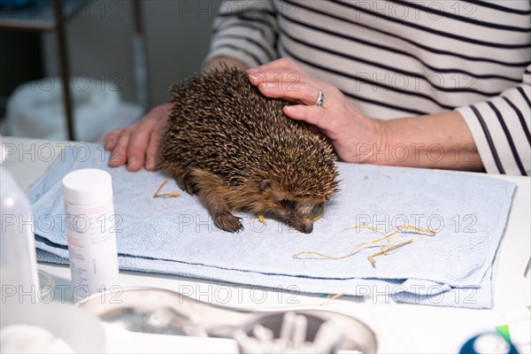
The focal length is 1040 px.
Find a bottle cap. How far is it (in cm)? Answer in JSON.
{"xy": [88, 187], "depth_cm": 87.9}
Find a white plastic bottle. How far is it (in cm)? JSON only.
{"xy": [91, 232], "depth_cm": 89.5}
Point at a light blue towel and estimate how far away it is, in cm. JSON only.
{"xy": [276, 243], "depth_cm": 102.9}
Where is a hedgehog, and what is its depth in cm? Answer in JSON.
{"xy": [245, 153], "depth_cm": 111.8}
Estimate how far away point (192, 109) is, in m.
1.162
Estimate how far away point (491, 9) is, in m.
1.221
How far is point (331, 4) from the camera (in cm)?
129.1
